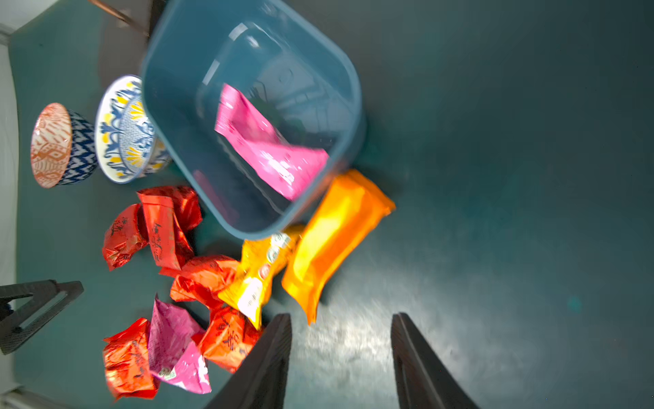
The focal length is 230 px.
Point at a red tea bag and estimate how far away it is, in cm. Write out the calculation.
Position in the image: (126, 236)
Edges: (112, 223), (137, 251)
Size in the image = sqrt((137 - 112)^2 + (251 - 223)^2) = 38 px
True size ≈ 5.6 cm
Distance = focal length * true size / size in the image = 230 * 5.6 / 38 = 33.9 cm
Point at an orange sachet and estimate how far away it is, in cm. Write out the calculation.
Position in the image: (355, 205)
Edges: (292, 296), (372, 183)
Size in the image = sqrt((372 - 292)^2 + (296 - 183)^2) = 138 px
True size ≈ 13.2 cm
Distance = focal length * true size / size in the image = 230 * 13.2 / 138 = 22.0 cm
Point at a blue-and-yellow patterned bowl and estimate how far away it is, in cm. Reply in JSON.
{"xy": [133, 155], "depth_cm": 31.4}
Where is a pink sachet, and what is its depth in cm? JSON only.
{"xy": [178, 365], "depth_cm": 25.9}
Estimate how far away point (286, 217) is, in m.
0.18
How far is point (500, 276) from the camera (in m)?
0.19
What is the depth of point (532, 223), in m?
0.18
